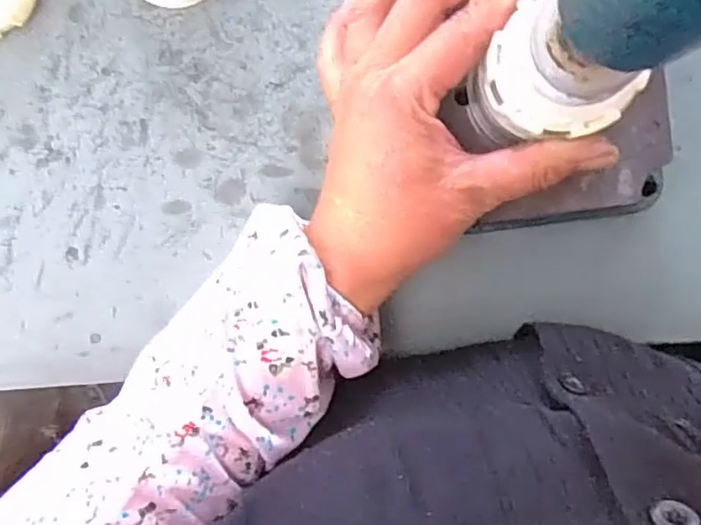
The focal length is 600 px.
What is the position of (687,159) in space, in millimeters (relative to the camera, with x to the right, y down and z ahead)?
(172, -53, 325)

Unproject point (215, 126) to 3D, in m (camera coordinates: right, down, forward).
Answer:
(-0.076, -0.076, 0.326)

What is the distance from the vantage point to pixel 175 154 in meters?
0.327

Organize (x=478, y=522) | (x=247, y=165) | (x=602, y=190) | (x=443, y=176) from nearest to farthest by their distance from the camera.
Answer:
1. (x=478, y=522)
2. (x=443, y=176)
3. (x=602, y=190)
4. (x=247, y=165)

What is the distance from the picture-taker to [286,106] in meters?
0.326

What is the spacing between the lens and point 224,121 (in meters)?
0.326

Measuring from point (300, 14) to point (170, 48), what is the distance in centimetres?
7.4

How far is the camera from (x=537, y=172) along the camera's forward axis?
0.858 ft

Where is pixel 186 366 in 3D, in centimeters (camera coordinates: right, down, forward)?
(-7.4, 4.6, 26.3)

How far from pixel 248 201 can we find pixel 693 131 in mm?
234

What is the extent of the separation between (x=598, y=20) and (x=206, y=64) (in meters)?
0.210

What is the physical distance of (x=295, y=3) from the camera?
32.1cm

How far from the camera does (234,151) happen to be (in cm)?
32.7

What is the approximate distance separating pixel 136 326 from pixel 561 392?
0.223 meters

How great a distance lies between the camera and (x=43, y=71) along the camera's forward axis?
32.5 cm

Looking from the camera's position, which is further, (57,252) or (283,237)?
(57,252)

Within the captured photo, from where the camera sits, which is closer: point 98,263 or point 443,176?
point 443,176

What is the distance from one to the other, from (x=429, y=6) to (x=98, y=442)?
23.7 centimetres

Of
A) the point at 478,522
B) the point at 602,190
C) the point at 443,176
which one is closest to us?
the point at 478,522

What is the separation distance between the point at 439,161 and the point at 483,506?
134 mm

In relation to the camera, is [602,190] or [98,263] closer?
[602,190]

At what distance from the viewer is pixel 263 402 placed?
0.264m

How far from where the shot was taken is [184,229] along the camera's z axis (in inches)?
12.99
